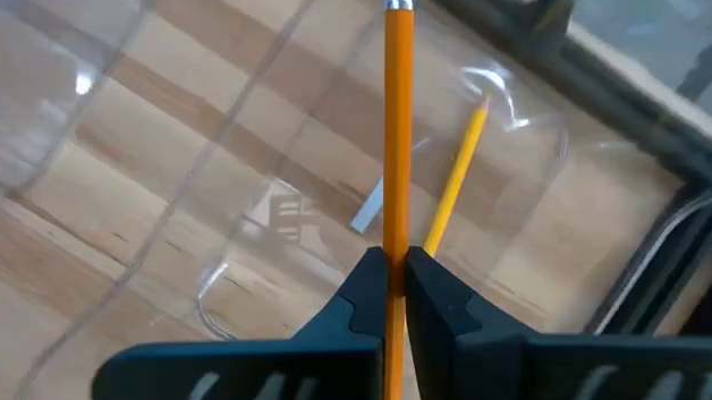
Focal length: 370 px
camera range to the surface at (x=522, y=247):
23.3 centimeters
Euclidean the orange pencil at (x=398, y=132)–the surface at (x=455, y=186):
14.1 centimeters
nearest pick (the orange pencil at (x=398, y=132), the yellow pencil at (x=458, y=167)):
The orange pencil
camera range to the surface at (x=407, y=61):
9.0 centimeters
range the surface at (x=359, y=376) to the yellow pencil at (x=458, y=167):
20.2 centimeters
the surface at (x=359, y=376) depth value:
3.5 centimeters
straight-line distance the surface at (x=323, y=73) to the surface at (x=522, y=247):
16.5 centimeters
